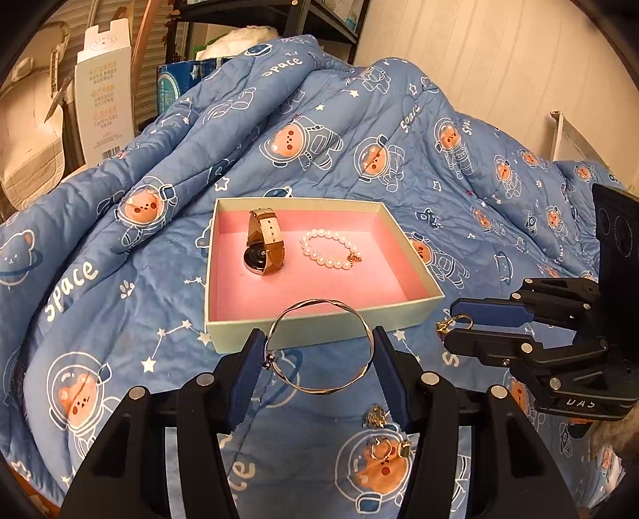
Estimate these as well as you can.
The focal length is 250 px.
How far back from the lens is the spot at (181, 391)?
Around 66 millimetres.
How far back from the lens is the spot at (187, 133)?
Around 277 millimetres.
How far back from the lens is the spot at (350, 181)?
Around 354 millimetres.
How far back from the lens is the spot at (329, 361)?
Around 192 millimetres.
How far back from the lens is the spot at (316, 141)?
Around 297 millimetres.
